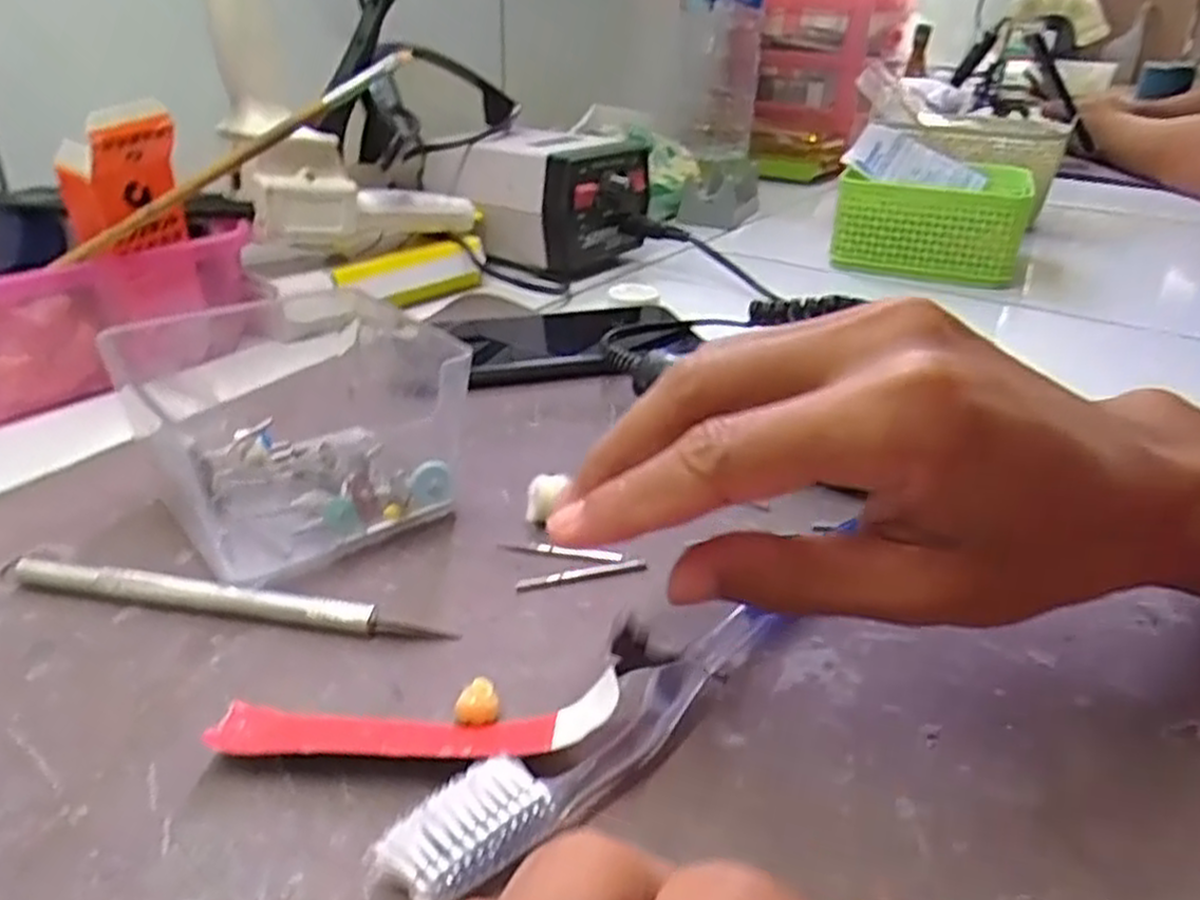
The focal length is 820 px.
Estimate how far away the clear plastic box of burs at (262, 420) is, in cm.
29.2
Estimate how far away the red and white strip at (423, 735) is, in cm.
20.9
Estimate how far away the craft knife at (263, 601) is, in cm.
24.7
